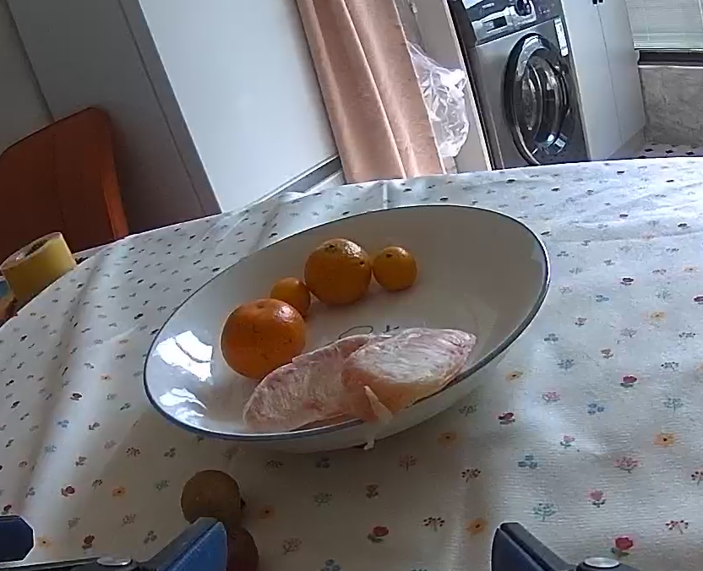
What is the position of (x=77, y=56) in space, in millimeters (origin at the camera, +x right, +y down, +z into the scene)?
(-563, -496, 1170)

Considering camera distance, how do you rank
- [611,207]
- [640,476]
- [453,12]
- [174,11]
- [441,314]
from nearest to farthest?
[640,476] → [441,314] → [611,207] → [174,11] → [453,12]

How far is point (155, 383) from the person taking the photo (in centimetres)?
28.8

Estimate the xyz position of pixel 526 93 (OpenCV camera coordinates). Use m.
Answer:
(0.522, -0.594, 1.804)

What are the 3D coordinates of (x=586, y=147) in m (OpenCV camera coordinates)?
(0.831, -0.514, 2.116)

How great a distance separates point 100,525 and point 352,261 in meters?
0.20

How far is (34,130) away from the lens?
4.487ft

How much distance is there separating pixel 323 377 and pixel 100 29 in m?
1.07

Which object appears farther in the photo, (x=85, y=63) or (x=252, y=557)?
(x=85, y=63)

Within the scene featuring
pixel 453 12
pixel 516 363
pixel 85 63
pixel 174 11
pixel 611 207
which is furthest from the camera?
pixel 453 12

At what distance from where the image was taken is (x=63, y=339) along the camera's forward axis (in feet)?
1.58

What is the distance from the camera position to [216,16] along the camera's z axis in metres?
1.09

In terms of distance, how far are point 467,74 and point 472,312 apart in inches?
57.43

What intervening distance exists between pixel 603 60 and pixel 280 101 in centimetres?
155.2

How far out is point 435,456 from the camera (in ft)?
0.80

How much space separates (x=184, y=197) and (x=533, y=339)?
0.97 m

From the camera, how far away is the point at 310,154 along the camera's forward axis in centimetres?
129.2

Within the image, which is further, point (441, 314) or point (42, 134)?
point (42, 134)

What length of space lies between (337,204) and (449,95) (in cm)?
107.5

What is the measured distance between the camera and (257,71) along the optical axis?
46.21 inches

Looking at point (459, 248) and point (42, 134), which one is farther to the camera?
point (42, 134)

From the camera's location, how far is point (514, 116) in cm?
176.3

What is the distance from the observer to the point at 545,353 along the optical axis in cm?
28.3
